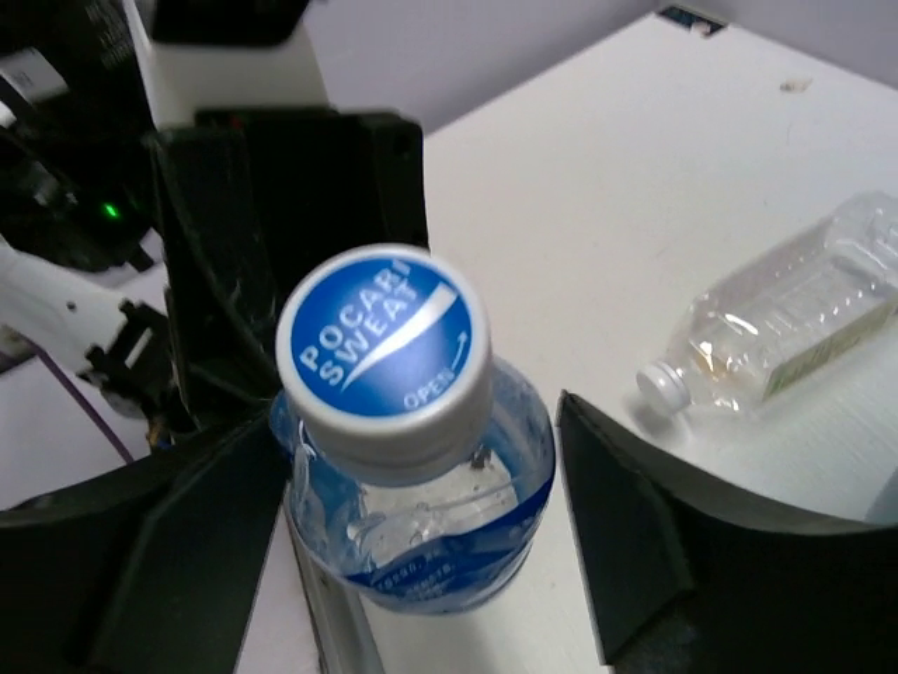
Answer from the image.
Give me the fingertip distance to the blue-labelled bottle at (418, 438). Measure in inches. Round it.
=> Close to 3 inches.
